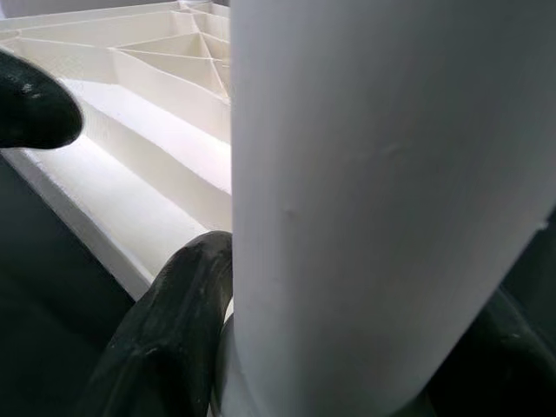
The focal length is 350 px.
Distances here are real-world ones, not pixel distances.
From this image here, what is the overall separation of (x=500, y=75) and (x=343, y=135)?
20 millimetres

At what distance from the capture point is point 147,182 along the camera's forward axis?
0.211m

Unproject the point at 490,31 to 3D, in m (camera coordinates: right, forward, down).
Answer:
(0.024, 0.039, -0.019)

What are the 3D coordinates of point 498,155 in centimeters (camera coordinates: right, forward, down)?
(2.9, 4.7, -0.6)

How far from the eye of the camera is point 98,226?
0.512 ft

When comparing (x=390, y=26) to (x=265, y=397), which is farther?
(x=265, y=397)

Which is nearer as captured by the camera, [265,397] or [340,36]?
[340,36]

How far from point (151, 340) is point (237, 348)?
0.055 feet

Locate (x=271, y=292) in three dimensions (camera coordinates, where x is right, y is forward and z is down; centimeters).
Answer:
(-0.1, 5.5, 1.4)

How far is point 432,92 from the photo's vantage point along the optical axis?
4.3 cm

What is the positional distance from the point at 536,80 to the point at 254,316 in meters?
0.052

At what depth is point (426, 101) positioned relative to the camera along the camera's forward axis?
0.142 ft

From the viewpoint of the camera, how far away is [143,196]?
0.656 feet

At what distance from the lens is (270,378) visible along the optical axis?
0.060 m

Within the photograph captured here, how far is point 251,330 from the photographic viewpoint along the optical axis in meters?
0.061

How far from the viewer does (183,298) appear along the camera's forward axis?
0.205 feet

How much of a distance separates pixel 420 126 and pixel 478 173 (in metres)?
0.011

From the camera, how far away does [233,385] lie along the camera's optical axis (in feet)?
0.211
